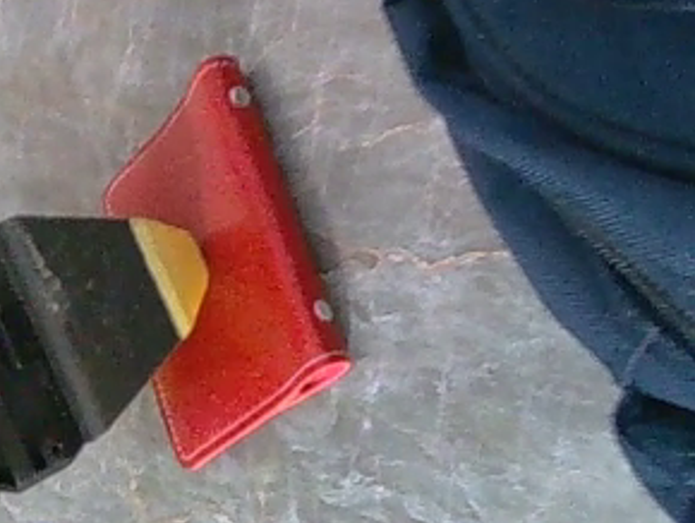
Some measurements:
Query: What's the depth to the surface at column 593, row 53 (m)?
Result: 0.156
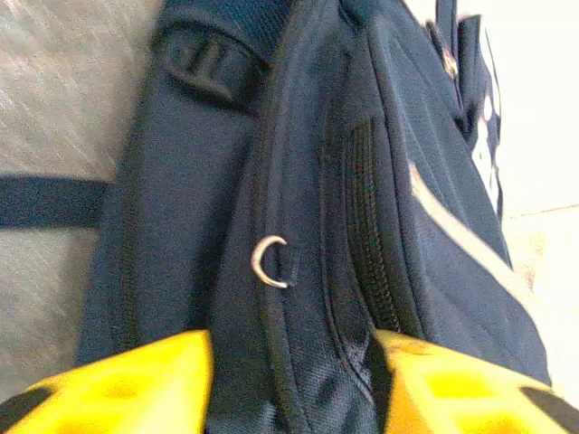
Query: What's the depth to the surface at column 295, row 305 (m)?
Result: 0.093
